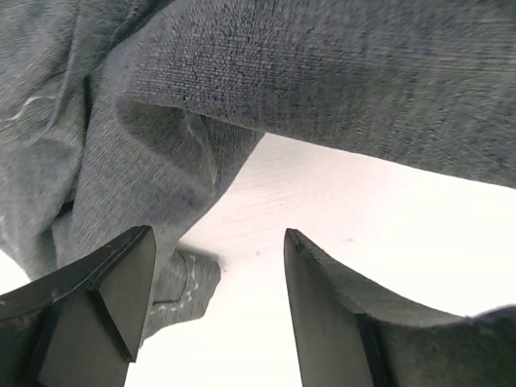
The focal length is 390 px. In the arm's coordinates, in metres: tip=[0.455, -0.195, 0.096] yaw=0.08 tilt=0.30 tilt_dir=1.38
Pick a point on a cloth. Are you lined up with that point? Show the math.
Cloth: pixel (99, 93)
Going straight down, the gripper lands at: (209, 154)
Error right in the picture ≈ -0.052 m
Error up in the picture ≈ 0.029 m
Picture right, in the arm's axes = (cos(yaw), sin(yaw)) = (cos(0.08), sin(0.08)) = (0.997, 0.080)
Picture up, in the arm's axes = (-sin(yaw), cos(yaw)) = (-0.080, 0.997)
Move = error right * picture right + error up * picture up = -0.052 * (0.997, 0.080) + 0.029 * (-0.080, 0.997) = (-0.054, 0.025) m
Goal = tip + move = (0.455, -0.195) + (-0.054, 0.025) = (0.401, -0.170) m
Distance to move = sqrt((-0.054)^2 + 0.025^2) = 0.060 m
Lined up (within 0.02 m)? 0.060 >= 0.02, so no
